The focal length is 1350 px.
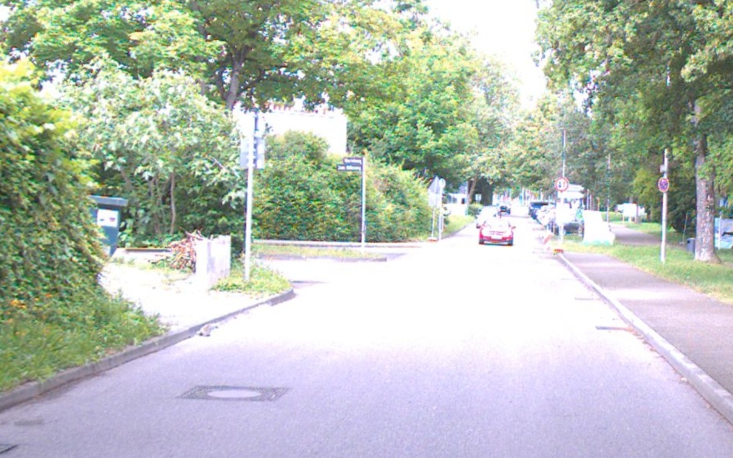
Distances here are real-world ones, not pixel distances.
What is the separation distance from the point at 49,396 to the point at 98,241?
4115mm

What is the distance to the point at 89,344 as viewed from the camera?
508 inches

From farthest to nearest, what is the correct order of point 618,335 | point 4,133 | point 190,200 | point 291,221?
point 291,221
point 190,200
point 618,335
point 4,133

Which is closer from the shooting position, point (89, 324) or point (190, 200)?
point (89, 324)

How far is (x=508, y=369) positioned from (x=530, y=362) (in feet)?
2.03

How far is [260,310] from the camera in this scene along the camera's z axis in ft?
66.1

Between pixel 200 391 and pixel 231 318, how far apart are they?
21.9ft

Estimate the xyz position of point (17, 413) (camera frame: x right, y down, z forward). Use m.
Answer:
(-2.55, 1.30, 10.38)

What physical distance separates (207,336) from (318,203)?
37505 mm

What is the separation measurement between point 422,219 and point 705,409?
181 feet

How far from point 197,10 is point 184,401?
30372 mm

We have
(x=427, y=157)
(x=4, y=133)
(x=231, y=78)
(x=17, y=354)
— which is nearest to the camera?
(x=17, y=354)

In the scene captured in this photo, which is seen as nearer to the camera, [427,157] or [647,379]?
[647,379]

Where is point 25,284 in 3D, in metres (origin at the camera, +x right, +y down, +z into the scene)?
(-3.18, 0.49, 13.27)

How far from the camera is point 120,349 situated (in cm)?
1369

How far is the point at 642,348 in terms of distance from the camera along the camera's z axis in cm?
1576

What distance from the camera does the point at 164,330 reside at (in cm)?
1539

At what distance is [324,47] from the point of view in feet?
128

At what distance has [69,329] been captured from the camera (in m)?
13.3

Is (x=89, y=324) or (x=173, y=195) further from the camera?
(x=173, y=195)

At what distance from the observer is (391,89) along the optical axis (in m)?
43.9

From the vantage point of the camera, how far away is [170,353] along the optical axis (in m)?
14.6

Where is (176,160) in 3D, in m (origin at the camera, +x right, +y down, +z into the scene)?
(-3.41, -1.19, 25.24)
